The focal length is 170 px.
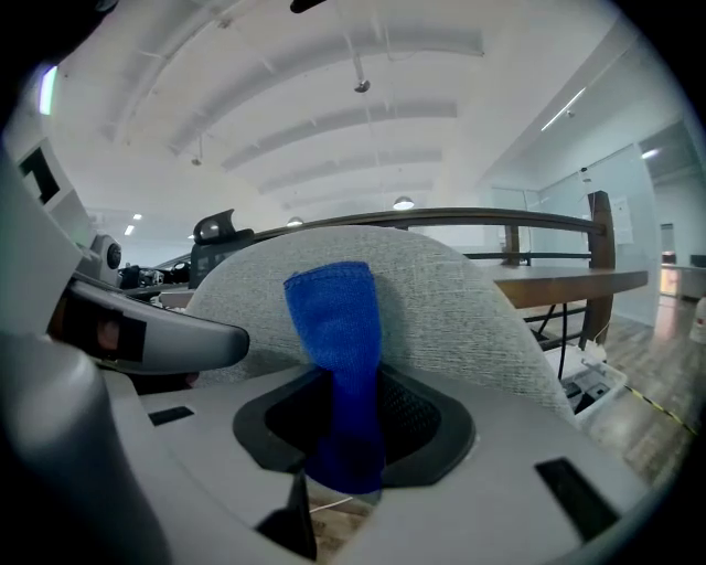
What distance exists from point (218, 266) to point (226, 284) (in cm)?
2.7

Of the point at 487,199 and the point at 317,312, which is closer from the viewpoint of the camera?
the point at 317,312

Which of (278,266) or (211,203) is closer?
(278,266)

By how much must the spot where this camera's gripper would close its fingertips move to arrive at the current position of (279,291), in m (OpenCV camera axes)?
(-0.051, -0.044, 0.017)

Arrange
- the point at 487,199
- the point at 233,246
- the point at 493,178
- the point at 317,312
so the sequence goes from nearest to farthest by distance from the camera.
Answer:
1. the point at 317,312
2. the point at 233,246
3. the point at 493,178
4. the point at 487,199

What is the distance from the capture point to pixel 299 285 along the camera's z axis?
101mm

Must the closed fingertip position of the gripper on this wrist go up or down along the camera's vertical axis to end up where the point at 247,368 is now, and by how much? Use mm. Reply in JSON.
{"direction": "down", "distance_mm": 22}

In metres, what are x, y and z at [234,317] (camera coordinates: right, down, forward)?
(-0.105, 0.032, 0.127)

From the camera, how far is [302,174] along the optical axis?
161.00 inches

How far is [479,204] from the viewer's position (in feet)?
8.038

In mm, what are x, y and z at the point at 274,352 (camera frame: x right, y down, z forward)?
(-62, 56, 117)

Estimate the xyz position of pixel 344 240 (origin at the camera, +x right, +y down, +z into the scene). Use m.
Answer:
(-0.007, -0.030, 0.122)

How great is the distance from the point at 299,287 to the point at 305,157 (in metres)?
4.633

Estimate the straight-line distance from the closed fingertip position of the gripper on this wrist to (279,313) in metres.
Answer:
0.059

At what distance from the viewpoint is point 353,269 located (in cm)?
10.0

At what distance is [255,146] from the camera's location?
2769 millimetres

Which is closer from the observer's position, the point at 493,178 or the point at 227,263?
the point at 227,263

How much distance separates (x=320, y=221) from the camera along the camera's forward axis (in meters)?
0.802

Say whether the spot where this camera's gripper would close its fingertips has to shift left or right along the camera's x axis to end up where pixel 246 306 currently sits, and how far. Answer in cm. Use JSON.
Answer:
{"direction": "left", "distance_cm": 8.4}

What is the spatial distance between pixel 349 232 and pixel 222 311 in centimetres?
13.5

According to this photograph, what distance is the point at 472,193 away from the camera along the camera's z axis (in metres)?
2.548

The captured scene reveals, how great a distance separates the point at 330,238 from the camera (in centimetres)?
12.5

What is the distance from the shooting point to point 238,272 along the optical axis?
5.37 inches

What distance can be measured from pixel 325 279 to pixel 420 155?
4.854 meters

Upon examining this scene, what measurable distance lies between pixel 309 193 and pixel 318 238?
224.36 inches

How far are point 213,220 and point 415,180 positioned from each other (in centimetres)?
514.1

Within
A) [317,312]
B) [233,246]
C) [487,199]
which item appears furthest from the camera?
[487,199]
